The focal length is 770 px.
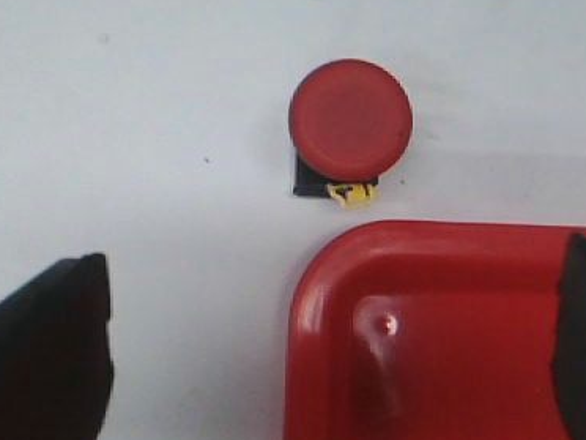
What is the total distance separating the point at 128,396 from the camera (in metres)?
0.296

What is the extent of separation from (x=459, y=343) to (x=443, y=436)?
0.034 metres

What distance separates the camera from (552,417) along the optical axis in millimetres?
306

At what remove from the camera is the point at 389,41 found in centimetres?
31.8

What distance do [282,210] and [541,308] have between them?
0.110 m

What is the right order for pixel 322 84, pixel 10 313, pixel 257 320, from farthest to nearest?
pixel 257 320
pixel 322 84
pixel 10 313

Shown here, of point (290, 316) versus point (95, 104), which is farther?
point (95, 104)

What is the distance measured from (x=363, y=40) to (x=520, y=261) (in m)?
0.110

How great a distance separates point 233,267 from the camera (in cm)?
30.3

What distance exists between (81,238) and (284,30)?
115 mm

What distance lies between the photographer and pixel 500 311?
1.011 ft

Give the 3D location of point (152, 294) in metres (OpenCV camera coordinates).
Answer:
(-0.053, 0.027, 0.300)

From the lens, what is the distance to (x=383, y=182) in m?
0.311

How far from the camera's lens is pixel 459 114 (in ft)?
1.038

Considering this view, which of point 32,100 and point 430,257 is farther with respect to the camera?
point 32,100

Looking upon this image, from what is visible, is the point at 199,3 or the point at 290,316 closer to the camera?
the point at 290,316

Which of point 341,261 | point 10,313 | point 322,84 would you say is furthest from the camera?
point 341,261

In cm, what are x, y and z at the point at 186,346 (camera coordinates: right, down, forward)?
(-3.9, 4.6, 29.9)

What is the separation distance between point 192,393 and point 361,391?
0.062 metres

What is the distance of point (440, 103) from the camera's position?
1.038 feet

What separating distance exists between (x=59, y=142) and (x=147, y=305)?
0.071 metres

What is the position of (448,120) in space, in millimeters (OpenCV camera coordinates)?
(64, -41, 316)

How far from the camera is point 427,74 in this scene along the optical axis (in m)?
0.318
